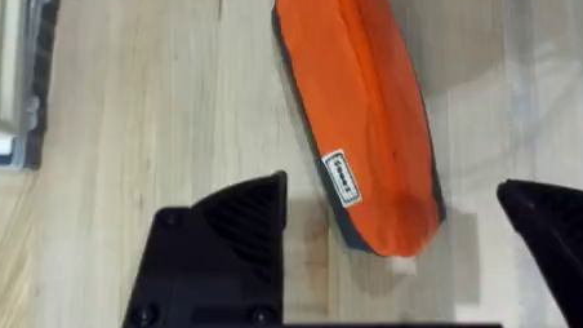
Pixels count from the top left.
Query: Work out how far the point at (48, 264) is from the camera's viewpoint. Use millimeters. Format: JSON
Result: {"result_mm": 365}
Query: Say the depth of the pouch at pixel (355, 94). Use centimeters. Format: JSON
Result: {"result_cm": 27.0}
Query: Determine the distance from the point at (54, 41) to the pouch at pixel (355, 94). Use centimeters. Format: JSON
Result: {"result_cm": 27.2}
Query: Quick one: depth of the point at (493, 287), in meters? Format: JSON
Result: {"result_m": 0.348}
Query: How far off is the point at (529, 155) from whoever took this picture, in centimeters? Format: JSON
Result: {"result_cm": 36.1}
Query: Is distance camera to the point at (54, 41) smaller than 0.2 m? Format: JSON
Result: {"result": false}
